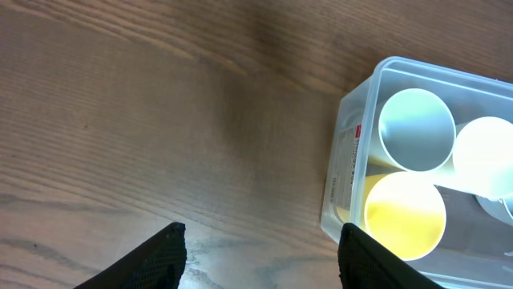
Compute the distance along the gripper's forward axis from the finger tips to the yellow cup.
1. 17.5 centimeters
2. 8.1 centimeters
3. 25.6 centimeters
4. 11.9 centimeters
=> 4
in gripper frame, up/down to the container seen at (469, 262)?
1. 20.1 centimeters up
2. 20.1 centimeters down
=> 2
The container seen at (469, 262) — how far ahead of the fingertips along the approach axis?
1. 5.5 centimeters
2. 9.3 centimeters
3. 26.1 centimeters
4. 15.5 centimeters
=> 4
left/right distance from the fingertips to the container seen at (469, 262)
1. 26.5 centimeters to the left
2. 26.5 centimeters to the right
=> 2
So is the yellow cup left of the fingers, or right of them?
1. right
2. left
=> 1
